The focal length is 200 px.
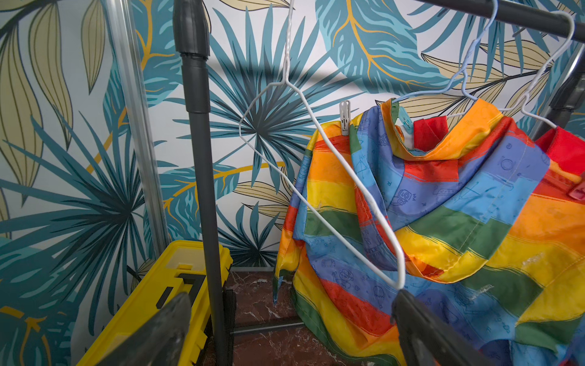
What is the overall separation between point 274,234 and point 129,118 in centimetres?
51.9

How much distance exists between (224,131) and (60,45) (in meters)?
0.32

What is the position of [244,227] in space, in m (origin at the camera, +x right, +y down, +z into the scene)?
(-0.165, 0.147, 0.710)

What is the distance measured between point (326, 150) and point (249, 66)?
30.8 cm

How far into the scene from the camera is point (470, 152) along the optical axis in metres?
0.27

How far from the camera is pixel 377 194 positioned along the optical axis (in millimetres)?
294

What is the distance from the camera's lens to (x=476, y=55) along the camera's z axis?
22.89 inches

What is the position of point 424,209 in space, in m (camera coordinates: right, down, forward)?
(0.188, 0.036, 0.291)

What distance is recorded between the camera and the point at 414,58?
568 mm

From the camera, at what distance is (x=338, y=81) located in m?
0.57

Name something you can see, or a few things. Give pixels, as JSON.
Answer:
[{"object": "bare white hanger", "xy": [316, 164]}]

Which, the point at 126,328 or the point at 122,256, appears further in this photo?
the point at 122,256

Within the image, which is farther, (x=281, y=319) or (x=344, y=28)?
(x=281, y=319)

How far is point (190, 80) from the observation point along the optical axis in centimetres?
21.6

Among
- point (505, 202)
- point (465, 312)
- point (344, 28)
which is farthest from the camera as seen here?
point (344, 28)

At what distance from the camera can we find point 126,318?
0.38m

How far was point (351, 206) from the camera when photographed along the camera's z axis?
0.41 meters

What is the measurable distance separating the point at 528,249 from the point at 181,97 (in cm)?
71.9
